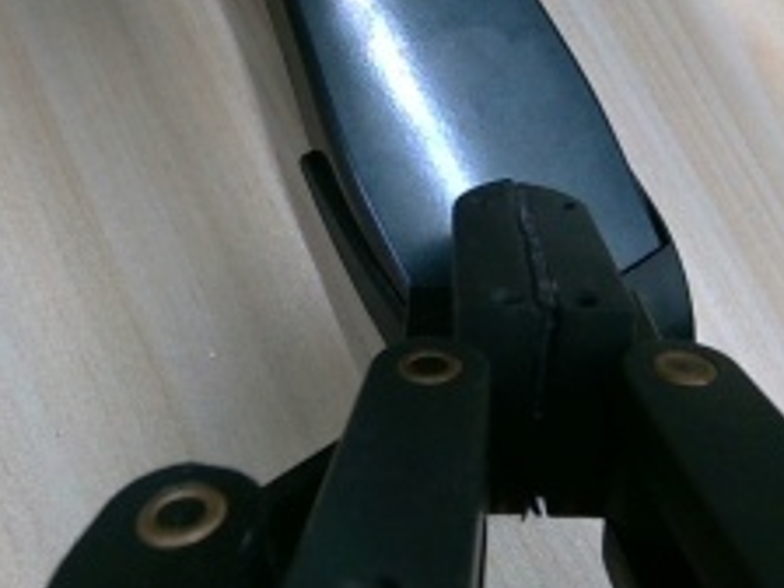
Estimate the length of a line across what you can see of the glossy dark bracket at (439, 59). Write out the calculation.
Actual span ≈ 4.5 cm
Endpoints: (308, 125), (540, 9)
Span in the image = √((540 - 308)² + (125 - 9)²) = 259 px
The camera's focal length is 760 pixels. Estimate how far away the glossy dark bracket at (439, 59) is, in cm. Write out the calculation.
Distance from the camera = focal length · actual span / span in the image = 760 · 4.5 / 259 = 13.2 cm
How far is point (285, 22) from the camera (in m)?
0.124
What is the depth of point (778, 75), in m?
0.164
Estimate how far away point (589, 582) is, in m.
0.118
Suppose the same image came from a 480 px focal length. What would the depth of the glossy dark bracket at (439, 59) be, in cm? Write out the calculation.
Distance from the camera = focal length · actual span / span in the image = 480 · 4.5 / 259 = 8.3 cm
